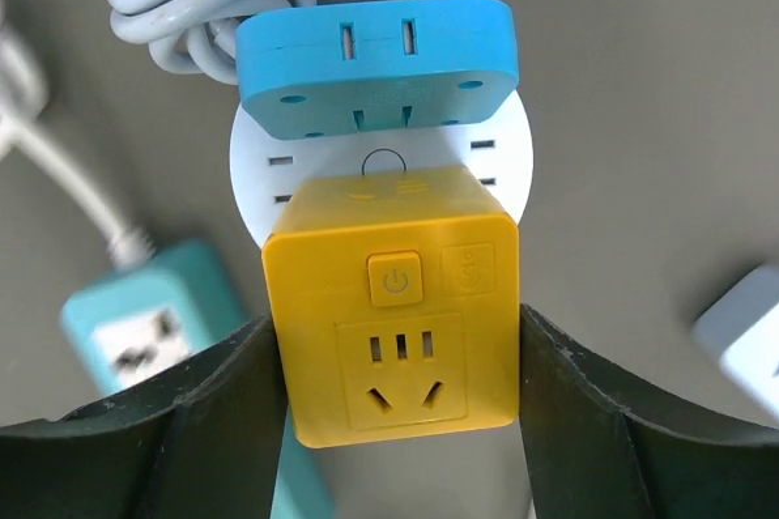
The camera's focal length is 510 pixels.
If the round white socket stays put and the blue plug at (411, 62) is nudged sideways toward it, is the blue plug nudged right or left?
=> Left
Starting at the blue plug and applying the offset to the round white socket twice, on which side of the round white socket do you land, right or left?
=> Left
